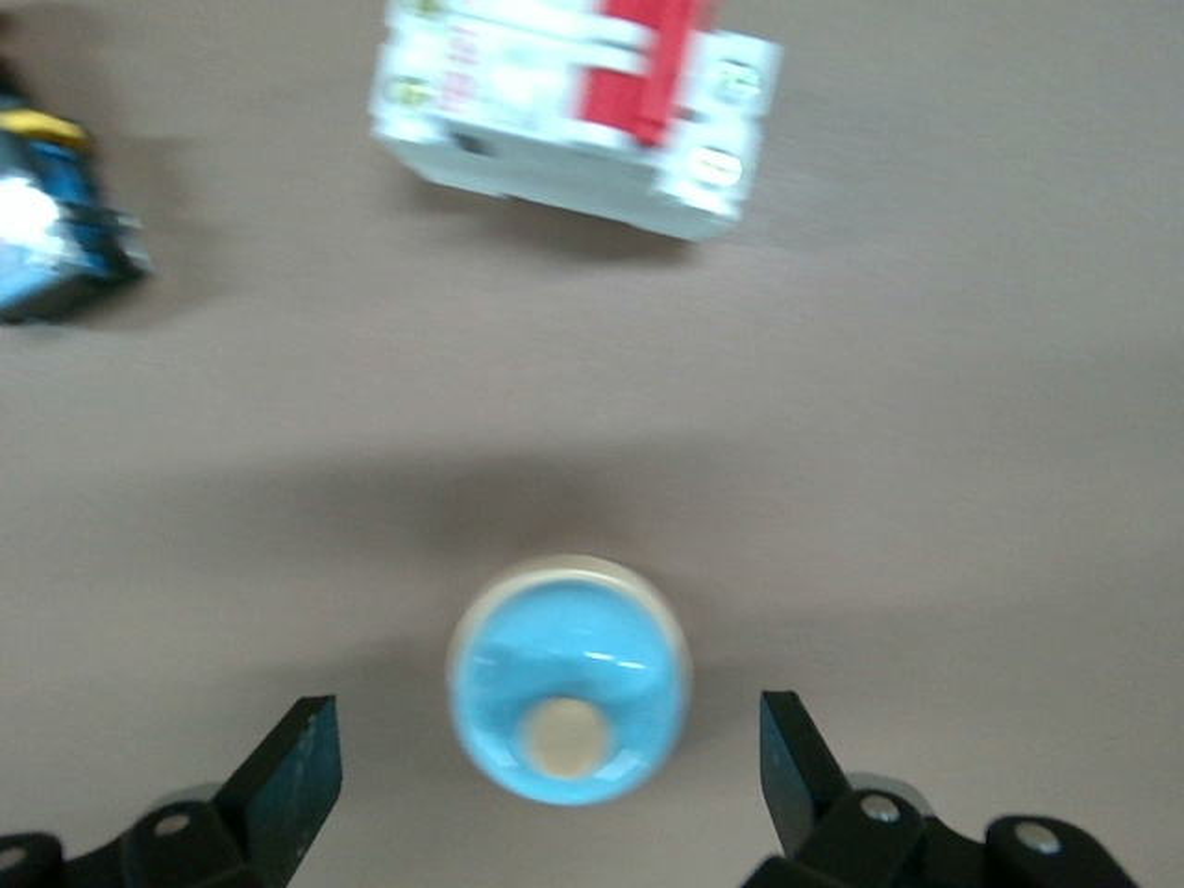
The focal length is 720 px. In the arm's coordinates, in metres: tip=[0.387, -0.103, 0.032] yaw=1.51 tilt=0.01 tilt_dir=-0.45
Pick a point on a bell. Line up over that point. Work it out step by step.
Bell: at (567, 698)
Going straight down, the gripper lands at: (549, 706)
Gap right in the picture ≈ 0.004 m
Gap up in the picture ≈ 0.001 m
Picture right, in the arm's axes = (cos(yaw), sin(yaw)) = (cos(1.51), sin(1.51)) = (0.061, 0.998)
Picture up, in the arm's axes = (-sin(yaw), cos(yaw)) = (-0.998, 0.061)
Move = gap right × picture right + gap up × picture up = 0.004 × (0.061, 0.998) + 0.001 × (-0.998, 0.061) = (-0.001, 0.004) m
New position = tip + move = (0.387, -0.103) + (-0.001, 0.004) = (0.386, -0.099) m
Distance to move = √((-0.001)² + 0.004²) = 0.004 m
Lined up before moving (within 0.02 m)? 0.004 < 0.02, so yes
